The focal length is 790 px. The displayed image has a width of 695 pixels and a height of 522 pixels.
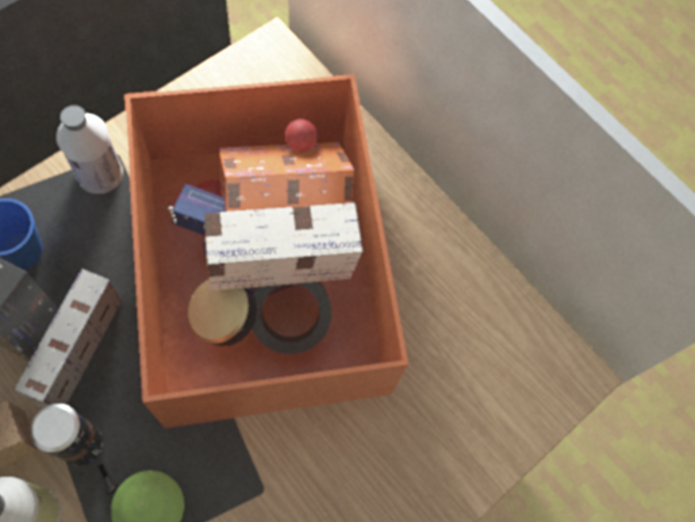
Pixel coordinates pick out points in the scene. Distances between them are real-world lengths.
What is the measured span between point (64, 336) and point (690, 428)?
1.596 metres

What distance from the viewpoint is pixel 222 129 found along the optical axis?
1.128 metres

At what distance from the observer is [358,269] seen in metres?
1.138

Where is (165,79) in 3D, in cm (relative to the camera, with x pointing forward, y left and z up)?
(151.7, 34.8, 34.8)

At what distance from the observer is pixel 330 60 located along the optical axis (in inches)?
51.44

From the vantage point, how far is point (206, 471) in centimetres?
102.7

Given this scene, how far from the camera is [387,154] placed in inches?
47.74

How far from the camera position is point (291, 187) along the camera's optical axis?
101.6 cm

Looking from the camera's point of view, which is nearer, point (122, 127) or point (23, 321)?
point (23, 321)

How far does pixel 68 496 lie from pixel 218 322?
0.944 ft

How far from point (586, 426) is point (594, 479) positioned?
126 millimetres

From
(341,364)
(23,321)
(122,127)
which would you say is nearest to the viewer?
(23,321)

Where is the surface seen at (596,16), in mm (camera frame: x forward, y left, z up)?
(2435, -776, 759)

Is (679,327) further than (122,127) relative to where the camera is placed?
No

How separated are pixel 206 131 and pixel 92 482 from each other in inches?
19.30

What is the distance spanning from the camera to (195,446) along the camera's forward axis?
103.7 centimetres

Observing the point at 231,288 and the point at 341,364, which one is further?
the point at 341,364

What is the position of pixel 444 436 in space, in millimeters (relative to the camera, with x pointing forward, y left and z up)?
(1064, -129, -233)

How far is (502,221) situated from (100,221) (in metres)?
0.583

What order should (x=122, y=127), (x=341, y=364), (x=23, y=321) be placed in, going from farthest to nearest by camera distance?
(x=122, y=127), (x=341, y=364), (x=23, y=321)

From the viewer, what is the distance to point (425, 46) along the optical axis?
1048 millimetres

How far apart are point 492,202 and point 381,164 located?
0.584ft

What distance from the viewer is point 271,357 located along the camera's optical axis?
108.3 cm
